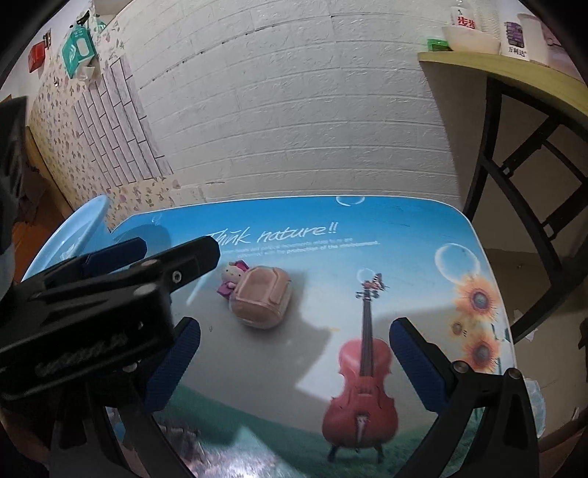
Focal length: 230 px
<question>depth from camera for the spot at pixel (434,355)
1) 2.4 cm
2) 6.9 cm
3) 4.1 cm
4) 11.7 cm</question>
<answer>2) 6.9 cm</answer>
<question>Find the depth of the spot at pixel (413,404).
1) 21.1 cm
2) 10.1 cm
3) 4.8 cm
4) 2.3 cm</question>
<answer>2) 10.1 cm</answer>
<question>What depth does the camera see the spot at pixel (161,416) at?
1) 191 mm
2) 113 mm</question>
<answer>2) 113 mm</answer>
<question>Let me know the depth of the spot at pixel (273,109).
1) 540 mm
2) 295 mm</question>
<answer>1) 540 mm</answer>
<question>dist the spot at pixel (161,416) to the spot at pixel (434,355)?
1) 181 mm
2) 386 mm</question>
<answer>1) 181 mm</answer>
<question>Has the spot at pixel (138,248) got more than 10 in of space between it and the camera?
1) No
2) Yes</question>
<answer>1) No</answer>
